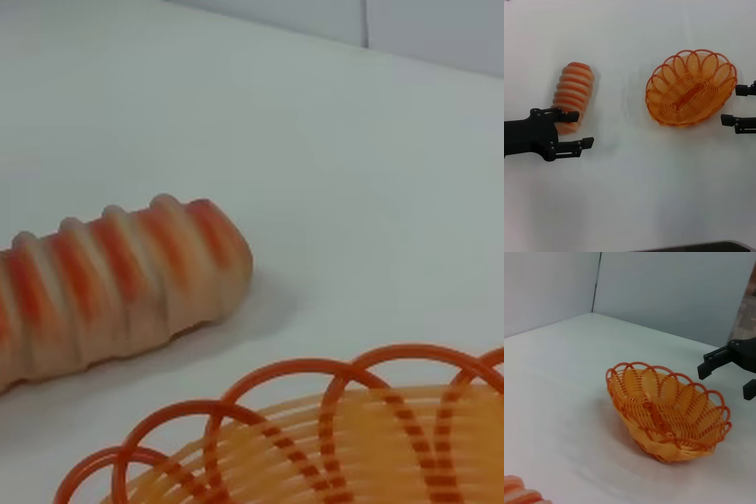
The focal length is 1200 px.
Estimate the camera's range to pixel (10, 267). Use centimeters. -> 41.7
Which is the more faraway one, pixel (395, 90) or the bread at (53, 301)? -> pixel (395, 90)
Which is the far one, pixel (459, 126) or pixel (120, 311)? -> pixel (459, 126)
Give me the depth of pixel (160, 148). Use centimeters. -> 61.9
